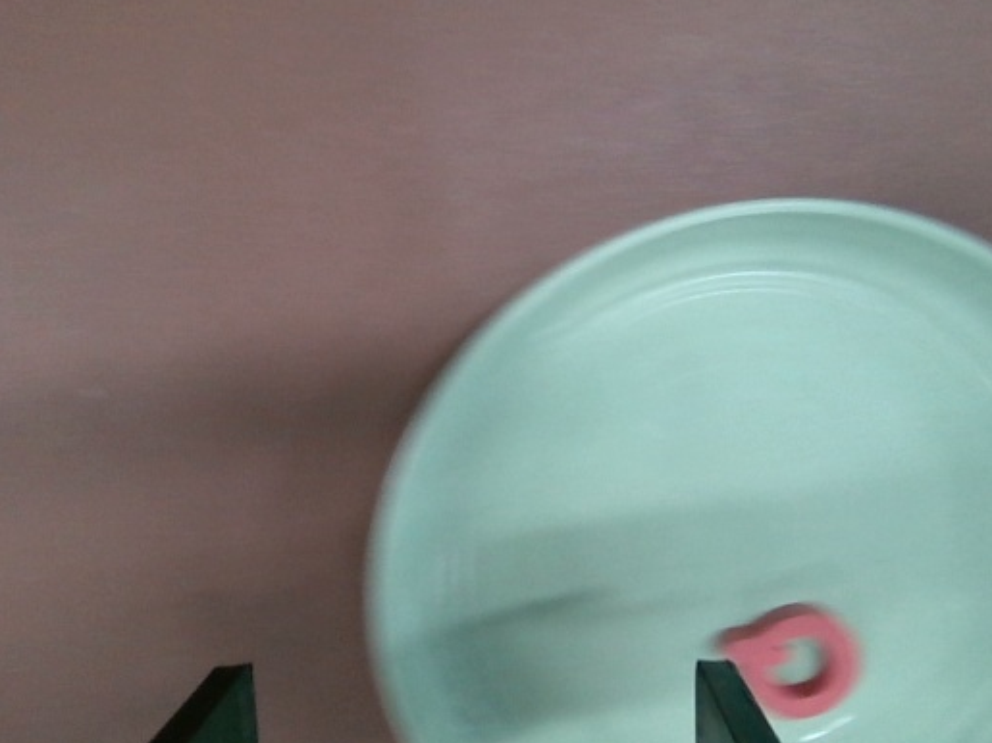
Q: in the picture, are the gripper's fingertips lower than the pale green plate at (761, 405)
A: Yes.
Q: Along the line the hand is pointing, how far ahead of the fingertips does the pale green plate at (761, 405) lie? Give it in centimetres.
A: 3.8 cm.
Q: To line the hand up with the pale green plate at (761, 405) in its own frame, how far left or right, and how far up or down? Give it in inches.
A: Right 2.9 in, up 2.2 in.
